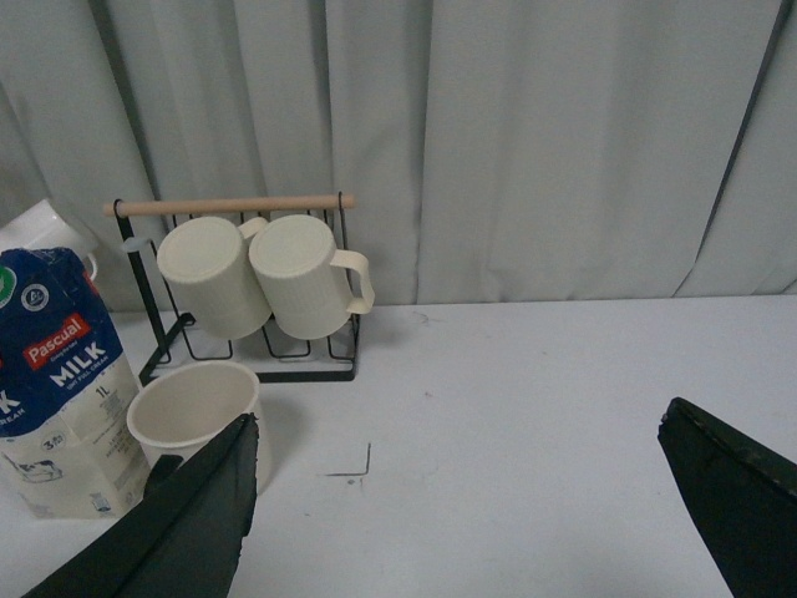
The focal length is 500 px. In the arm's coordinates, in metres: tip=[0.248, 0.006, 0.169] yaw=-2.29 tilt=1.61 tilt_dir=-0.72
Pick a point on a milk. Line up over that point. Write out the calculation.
Milk: pixel (56, 400)
Spot straight below the gripper: below the picture
Error right in the picture ≈ -0.230 m
Error up in the picture ≈ 0.170 m
Picture right, in the arm's axes = (cos(yaw), sin(yaw)) = (cos(-2.29), sin(-2.29)) = (-0.659, -0.752)
Picture up, in the arm's axes = (-sin(yaw), cos(yaw)) = (0.752, -0.659)
Move = error right · picture right + error up · picture up = -0.230 · (-0.659, -0.752) + 0.170 · (0.752, -0.659) = (0.279, 0.061) m
New position = tip + move = (0.248, 0.006) + (0.279, 0.061) = (0.527, 0.067) m
Length of the move = √(0.279² + 0.061²) = 0.286 m
Already lined up (within 0.02 m)? 0.286 ≥ 0.02, so no
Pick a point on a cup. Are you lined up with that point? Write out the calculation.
Cup: pixel (197, 417)
Spot straight below the gripper: below the picture
Error right in the picture ≈ -0.186 m
Error up in the picture ≈ 0.248 m
Picture right, in the arm's axes = (cos(yaw), sin(yaw)) = (cos(-2.29), sin(-2.29)) = (-0.659, -0.752)
Picture up, in the arm's axes = (-sin(yaw), cos(yaw)) = (0.752, -0.659)
Move = error right · picture right + error up · picture up = -0.186 · (-0.659, -0.752) + 0.248 · (0.752, -0.659) = (0.309, -0.024) m
New position = tip + move = (0.248, 0.006) + (0.309, -0.024) = (0.557, -0.018) m
Length of the move = √(0.309² + (-0.024)²) = 0.310 m
Lined up (within 0.02 m)? 0.310 ≥ 0.02, so no
